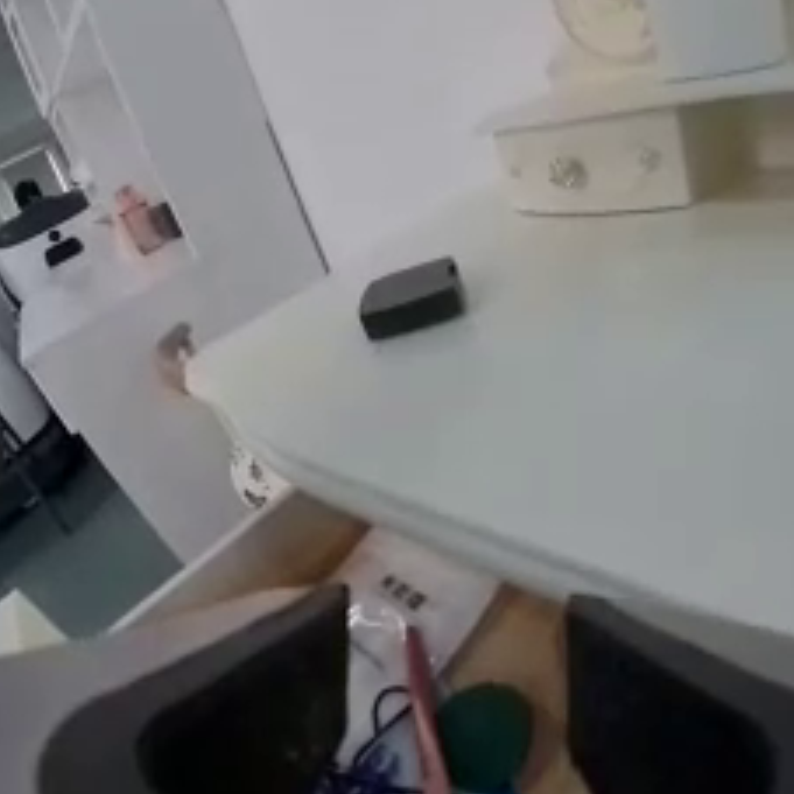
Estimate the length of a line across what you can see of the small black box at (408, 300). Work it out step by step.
Real span: about 6.4 cm
Edges: (361, 314), (462, 285)
Span in the image = sqrt((462 - 361)^2 + (314 - 285)^2) = 105 px
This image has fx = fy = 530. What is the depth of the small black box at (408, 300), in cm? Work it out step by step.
Distance from the camera = focal length * real span / span in the image = 530 * 6.4 / 105 = 32.3 cm
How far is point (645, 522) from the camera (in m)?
0.159
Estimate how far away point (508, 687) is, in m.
0.243
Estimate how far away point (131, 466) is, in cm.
88.9
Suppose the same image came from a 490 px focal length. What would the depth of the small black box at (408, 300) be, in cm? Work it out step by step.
Distance from the camera = focal length * real span / span in the image = 490 * 6.4 / 105 = 29.9 cm
